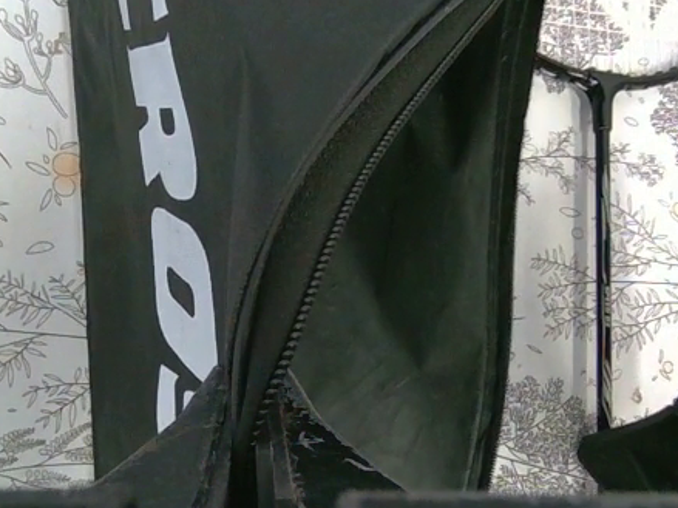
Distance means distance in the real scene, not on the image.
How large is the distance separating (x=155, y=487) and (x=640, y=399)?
32.1 cm

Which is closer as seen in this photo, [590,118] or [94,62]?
[94,62]

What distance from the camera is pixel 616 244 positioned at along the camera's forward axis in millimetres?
354

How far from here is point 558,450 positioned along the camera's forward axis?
1.070 ft

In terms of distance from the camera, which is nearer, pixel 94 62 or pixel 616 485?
pixel 94 62

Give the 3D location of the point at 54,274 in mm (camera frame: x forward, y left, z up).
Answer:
(273, 122, -8)

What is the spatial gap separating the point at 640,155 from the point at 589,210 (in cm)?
4.4

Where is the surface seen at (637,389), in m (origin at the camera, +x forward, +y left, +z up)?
(0.343, -0.147, -0.068)

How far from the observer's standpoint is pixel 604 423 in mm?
334

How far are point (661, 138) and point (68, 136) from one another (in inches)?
11.82

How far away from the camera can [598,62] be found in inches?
14.48

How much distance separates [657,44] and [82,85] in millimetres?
299

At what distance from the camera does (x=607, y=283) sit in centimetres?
34.8

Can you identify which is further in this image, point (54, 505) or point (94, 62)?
point (94, 62)

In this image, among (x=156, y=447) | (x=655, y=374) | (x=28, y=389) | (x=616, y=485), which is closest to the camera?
(x=156, y=447)

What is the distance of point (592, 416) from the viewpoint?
0.334 m

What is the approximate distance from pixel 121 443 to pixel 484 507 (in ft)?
0.817

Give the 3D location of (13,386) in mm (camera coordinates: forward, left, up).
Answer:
(261, 136, -55)

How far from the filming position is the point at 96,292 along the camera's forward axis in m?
0.272

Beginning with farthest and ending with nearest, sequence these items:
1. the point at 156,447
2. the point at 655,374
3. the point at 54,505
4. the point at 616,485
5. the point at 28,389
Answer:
the point at 655,374 → the point at 616,485 → the point at 28,389 → the point at 156,447 → the point at 54,505

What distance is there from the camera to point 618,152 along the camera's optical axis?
363mm

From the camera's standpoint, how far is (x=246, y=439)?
3.87 inches
